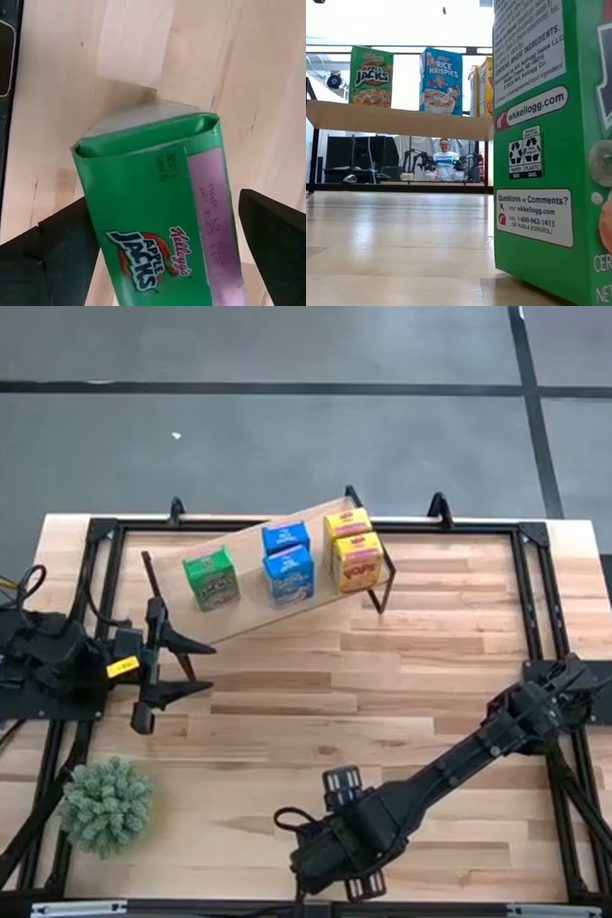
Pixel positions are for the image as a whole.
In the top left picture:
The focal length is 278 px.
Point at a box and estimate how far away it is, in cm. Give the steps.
Location: (152, 211)
Endpoints: (91, 218), (229, 198)
Size in pixels = √((229 - 91)² + (218 - 198)²) = 139 px
Real size ≈ 4.1 cm
Depth = focal length · real size / size in pixels = 278 · 4.1 / 139 = 8.2 cm
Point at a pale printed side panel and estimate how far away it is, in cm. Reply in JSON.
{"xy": [228, 222], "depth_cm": 8.2}
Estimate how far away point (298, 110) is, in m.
0.199
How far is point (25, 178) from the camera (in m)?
0.201
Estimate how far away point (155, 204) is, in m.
0.077
